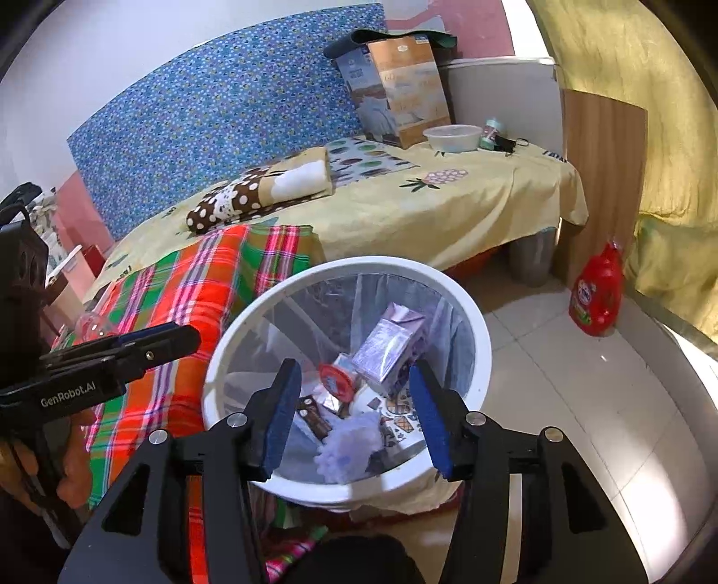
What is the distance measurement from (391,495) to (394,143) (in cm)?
122.3

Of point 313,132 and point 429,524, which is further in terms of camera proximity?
point 313,132

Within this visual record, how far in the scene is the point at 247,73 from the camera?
958 millimetres

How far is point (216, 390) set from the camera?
0.677 feet

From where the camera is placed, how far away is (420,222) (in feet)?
1.865

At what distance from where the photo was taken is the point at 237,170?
1.260 m

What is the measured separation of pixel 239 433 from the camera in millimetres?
71

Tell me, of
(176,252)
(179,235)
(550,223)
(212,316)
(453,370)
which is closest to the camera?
(453,370)

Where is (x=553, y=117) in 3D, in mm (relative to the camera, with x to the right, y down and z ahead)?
(616, -552, 534)

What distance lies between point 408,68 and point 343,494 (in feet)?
4.063

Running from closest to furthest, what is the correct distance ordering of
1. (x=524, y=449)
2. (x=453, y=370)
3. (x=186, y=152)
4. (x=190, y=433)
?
(x=524, y=449) → (x=190, y=433) → (x=453, y=370) → (x=186, y=152)

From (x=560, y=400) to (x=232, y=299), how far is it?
0.784 metres

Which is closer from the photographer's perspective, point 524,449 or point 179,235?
point 524,449

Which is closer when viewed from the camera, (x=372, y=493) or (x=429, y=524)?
(x=372, y=493)

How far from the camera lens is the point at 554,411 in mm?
525

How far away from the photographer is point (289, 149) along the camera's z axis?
4.162ft

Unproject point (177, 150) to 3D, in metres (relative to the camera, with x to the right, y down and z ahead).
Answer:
(-0.905, -0.770, 1.086)

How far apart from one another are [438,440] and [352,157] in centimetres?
113.1

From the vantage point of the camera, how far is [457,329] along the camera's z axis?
0.752ft

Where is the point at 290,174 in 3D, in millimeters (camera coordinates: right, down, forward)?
(-169, -342, 701)

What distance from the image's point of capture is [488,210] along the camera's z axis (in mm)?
580

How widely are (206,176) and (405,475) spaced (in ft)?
5.060

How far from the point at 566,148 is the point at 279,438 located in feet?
3.164
